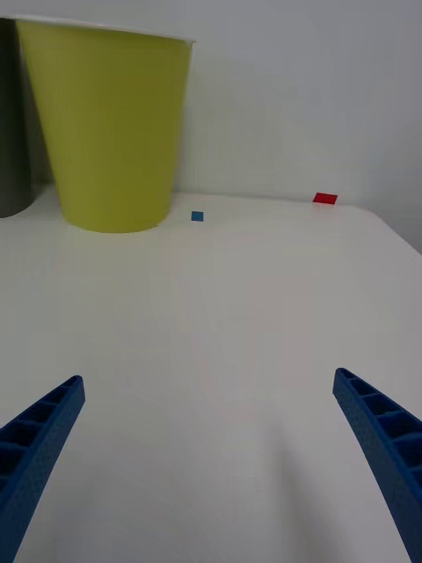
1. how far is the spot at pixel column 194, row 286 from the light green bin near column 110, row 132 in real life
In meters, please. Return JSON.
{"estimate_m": 0.198}
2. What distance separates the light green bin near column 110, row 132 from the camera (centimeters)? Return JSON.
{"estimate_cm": 38.7}
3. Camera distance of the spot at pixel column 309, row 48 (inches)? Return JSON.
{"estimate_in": 20.0}
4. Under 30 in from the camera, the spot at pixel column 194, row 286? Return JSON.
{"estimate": true}
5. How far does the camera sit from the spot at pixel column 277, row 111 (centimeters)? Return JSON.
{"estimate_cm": 55.8}
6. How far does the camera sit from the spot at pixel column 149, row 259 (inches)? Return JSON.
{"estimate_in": 16.5}
